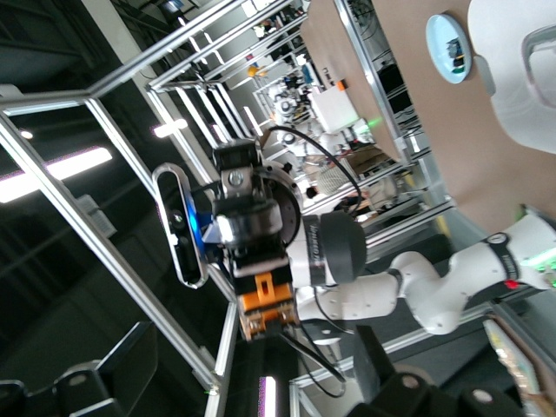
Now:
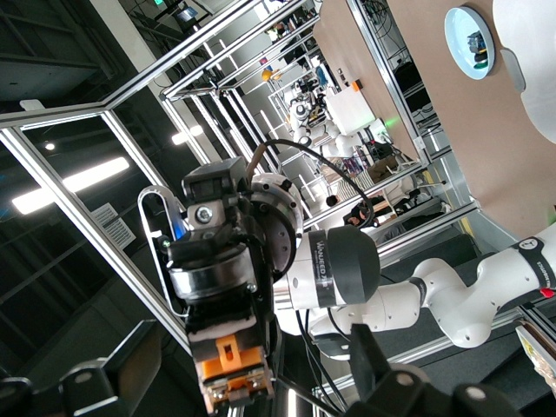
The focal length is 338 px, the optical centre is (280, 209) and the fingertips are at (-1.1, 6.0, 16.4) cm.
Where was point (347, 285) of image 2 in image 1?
[337, 265]
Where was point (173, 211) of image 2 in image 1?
[185, 188]
